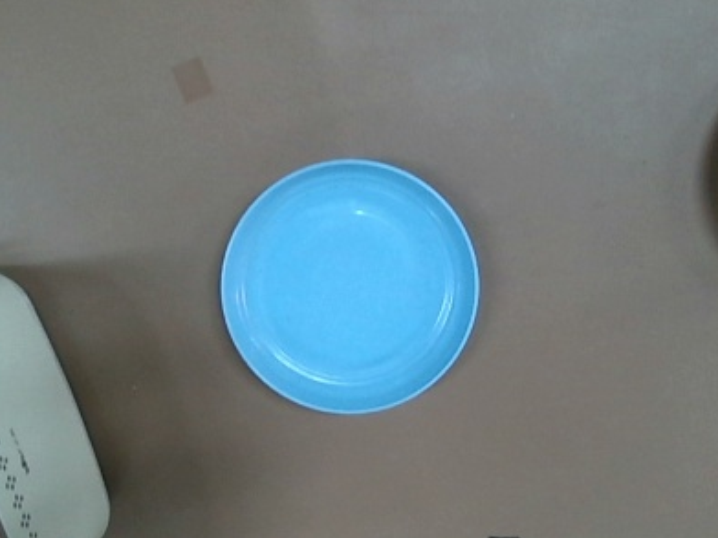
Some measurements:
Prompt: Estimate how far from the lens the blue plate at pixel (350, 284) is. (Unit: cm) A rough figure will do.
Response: About 56 cm.

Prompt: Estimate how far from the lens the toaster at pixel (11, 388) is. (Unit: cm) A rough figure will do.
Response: About 46 cm.

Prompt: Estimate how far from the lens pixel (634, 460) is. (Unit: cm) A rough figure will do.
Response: About 60 cm.

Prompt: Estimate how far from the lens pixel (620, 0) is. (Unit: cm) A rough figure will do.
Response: About 56 cm.

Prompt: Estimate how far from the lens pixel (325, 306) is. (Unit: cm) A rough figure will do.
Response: About 56 cm.

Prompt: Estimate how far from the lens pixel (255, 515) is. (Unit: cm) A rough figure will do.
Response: About 59 cm.

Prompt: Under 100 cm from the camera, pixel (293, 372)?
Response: Yes.

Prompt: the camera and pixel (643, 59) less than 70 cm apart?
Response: Yes.

